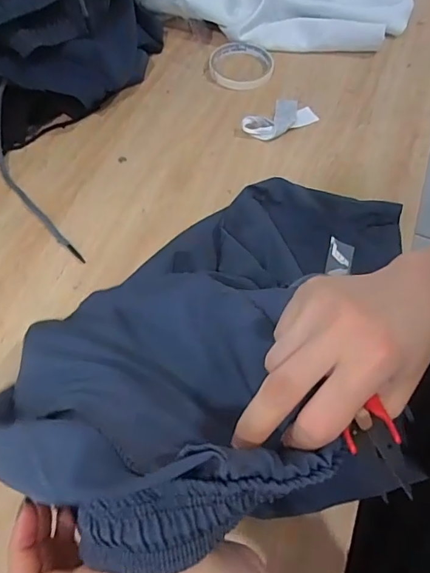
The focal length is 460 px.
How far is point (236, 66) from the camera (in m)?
0.625
